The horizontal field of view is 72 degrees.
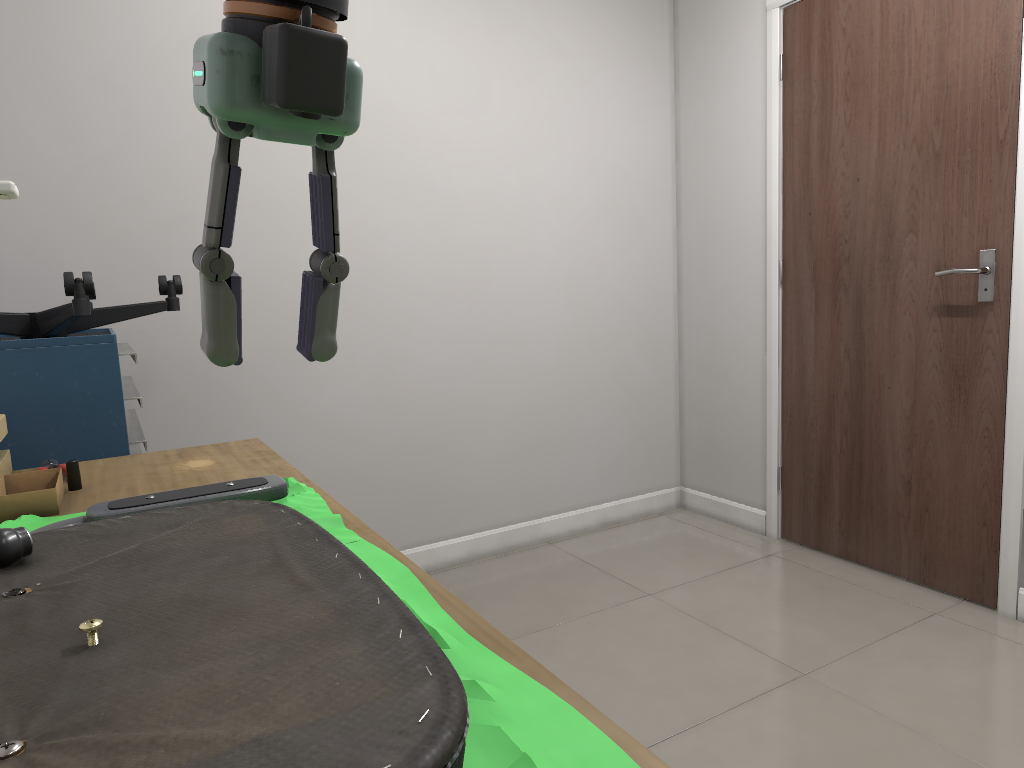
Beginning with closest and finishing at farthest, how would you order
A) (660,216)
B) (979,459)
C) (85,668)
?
(85,668)
(979,459)
(660,216)

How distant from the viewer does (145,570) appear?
56.3 cm

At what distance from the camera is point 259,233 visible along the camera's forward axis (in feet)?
7.345

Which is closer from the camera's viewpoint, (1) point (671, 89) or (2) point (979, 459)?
(2) point (979, 459)

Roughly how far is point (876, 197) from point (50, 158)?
8.210ft

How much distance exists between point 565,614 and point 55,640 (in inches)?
75.87

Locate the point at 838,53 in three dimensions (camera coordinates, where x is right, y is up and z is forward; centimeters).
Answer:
(110.2, 111.6, 237.4)

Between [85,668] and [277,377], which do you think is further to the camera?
[277,377]

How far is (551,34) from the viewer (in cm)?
271.0

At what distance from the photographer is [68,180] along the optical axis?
1972 mm

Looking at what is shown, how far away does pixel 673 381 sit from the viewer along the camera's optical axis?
125.28 inches

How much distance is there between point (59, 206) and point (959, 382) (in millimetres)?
2682

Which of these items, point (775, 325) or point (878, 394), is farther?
point (775, 325)

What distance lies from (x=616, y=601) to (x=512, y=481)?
680 millimetres

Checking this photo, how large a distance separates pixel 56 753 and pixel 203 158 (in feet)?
6.984

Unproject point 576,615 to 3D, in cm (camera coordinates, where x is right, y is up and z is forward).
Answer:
(20.4, -73.1, 222.0)

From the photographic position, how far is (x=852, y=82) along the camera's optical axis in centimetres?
234.2

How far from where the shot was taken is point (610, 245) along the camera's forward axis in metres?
2.939

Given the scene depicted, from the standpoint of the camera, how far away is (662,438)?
3.179m

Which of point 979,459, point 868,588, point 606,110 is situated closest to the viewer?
point 979,459

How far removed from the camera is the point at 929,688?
5.718 ft

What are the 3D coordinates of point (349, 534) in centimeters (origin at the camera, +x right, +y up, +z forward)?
(-19.1, -17.7, 82.8)

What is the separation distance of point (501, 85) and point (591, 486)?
5.378 ft
